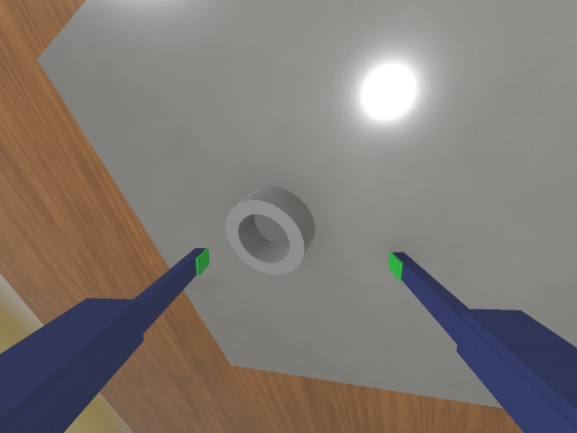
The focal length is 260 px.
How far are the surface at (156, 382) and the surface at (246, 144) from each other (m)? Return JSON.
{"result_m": 0.418}
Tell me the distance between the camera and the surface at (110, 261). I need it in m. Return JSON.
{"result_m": 0.270}
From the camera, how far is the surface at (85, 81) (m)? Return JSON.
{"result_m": 0.167}
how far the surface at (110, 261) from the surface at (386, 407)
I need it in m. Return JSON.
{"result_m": 0.287}
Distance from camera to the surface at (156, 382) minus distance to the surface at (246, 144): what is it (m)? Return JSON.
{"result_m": 0.250}
